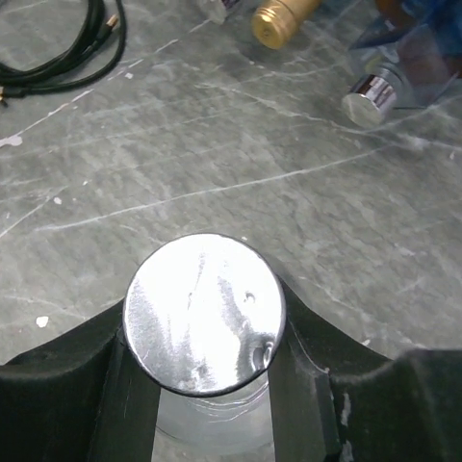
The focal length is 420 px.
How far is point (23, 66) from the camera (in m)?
0.421
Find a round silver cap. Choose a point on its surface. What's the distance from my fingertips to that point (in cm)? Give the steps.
Where the fingertips would meet: at (216, 281), depth ≈ 14.9 cm
Round silver cap: at (203, 303), depth ≈ 8.6 cm
Forward = object depth − fingertip depth = 8.6 − 14.9 = -6.3 cm
Right of the fingertips ≈ 0.0 cm
Down from the fingertips ≈ -0.3 cm
Straight-line distance = √(forward² + right² + down²) = √((-6.3)² + 0.0² + (-0.3)²) = 6.3 cm
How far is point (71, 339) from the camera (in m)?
0.087
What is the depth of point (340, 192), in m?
0.369
